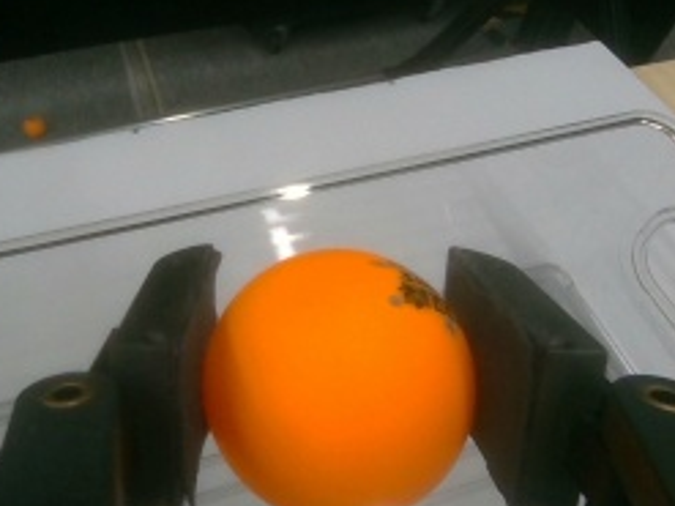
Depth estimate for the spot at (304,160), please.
about 25.8 cm
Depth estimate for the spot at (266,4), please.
about 120.8 cm
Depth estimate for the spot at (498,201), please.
about 25.2 cm
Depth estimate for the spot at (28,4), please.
about 101.3 cm
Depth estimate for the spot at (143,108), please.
about 118.6 cm
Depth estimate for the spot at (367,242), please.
about 23.2 cm
